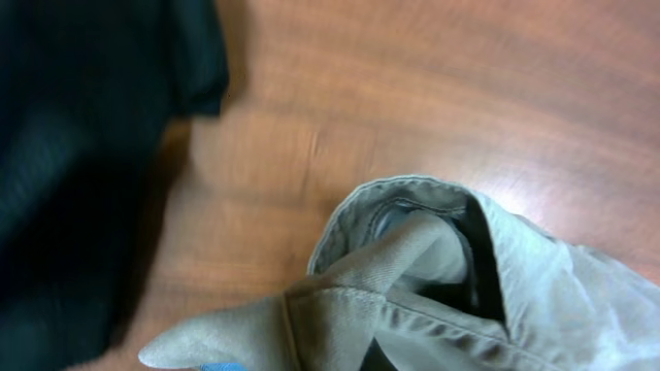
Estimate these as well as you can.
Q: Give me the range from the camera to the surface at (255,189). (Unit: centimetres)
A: 18.9 centimetres.
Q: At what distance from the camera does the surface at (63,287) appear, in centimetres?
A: 13.0 centimetres.
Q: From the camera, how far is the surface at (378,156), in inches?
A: 8.3 inches.
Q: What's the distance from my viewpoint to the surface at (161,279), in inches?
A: 6.9 inches.
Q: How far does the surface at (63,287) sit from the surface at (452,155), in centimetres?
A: 22.0 centimetres.
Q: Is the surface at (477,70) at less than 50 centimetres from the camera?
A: Yes.
